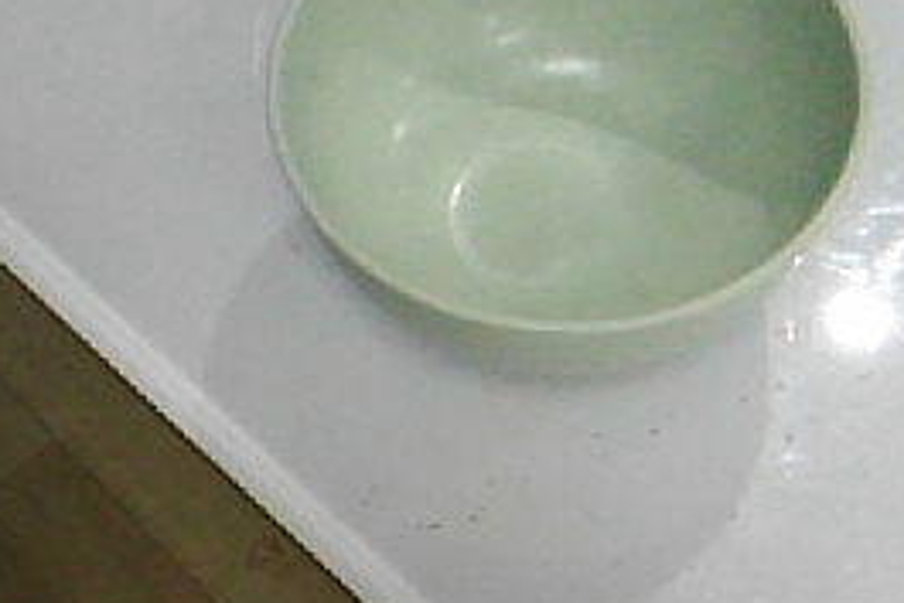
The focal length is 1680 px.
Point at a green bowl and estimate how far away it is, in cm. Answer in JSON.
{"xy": [567, 86], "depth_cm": 43.0}
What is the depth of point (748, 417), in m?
0.402
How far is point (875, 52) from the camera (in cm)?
45.2
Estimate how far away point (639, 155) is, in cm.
42.4
